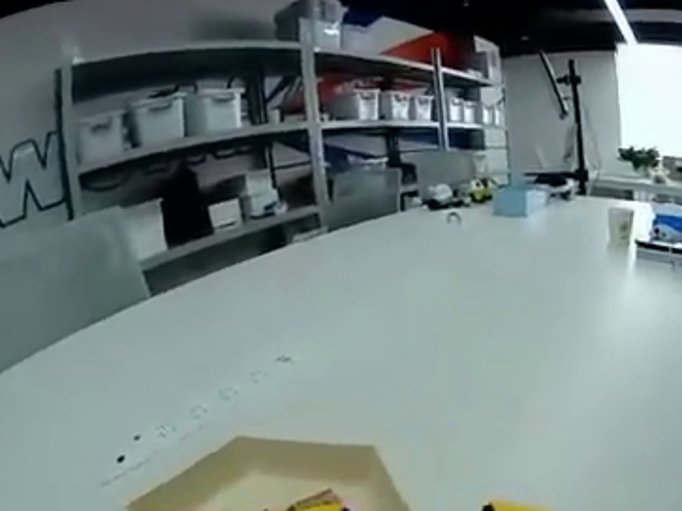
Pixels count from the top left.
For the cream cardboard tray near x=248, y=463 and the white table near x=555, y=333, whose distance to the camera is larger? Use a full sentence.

Comparing how far the cream cardboard tray near x=248, y=463 and the white table near x=555, y=333 are from the camera, the farther is the white table.

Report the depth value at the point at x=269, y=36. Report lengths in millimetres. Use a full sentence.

The point at x=269, y=36 lies at roughly 2756 millimetres from the camera.

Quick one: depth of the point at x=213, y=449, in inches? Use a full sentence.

The point at x=213, y=449 lies at roughly 10.3 inches from the camera.

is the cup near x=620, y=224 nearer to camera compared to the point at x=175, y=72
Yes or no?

yes

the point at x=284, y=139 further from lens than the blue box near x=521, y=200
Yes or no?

yes

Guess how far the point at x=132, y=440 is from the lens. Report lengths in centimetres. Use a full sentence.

The point at x=132, y=440 lies at roughly 34.4 centimetres from the camera.

